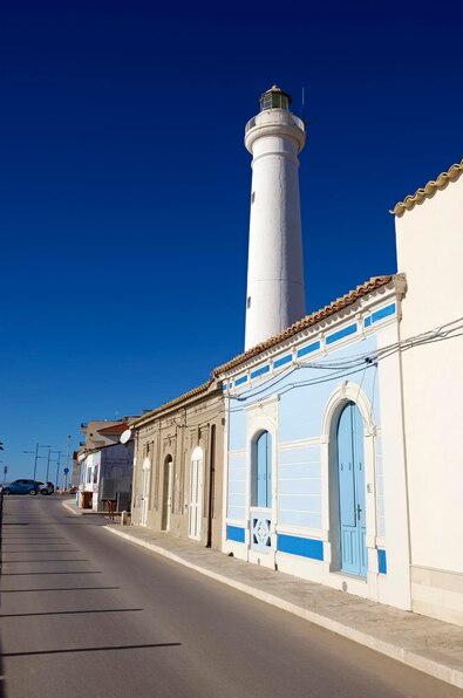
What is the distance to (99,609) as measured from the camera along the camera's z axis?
8.18m

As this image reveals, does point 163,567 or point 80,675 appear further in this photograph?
point 163,567

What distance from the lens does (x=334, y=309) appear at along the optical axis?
33.4 feet

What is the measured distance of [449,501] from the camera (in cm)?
745

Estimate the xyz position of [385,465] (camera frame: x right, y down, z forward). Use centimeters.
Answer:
(236, 179, 868)

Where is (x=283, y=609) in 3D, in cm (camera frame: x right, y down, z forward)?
(78, 394, 853)

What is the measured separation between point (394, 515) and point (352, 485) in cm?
153

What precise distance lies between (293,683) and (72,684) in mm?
2035

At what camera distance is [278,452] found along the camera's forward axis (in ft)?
40.8

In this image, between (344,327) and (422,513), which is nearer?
(422,513)

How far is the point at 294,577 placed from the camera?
35.6 ft

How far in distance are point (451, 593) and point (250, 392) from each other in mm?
7794

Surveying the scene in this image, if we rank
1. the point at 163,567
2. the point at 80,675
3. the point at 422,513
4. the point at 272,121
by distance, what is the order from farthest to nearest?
the point at 272,121 > the point at 163,567 > the point at 422,513 > the point at 80,675

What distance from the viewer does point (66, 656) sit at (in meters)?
5.96

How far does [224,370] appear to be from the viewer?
51.7ft

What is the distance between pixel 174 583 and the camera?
1063 centimetres

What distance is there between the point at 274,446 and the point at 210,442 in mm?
4329

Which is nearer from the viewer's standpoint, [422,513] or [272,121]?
[422,513]

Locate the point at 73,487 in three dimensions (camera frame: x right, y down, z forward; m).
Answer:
(-20.53, 18.04, 73.62)

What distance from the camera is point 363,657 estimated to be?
6114mm

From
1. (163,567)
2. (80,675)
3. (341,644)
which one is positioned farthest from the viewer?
(163,567)

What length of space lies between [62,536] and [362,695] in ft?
51.6

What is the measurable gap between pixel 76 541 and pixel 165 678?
43.6ft
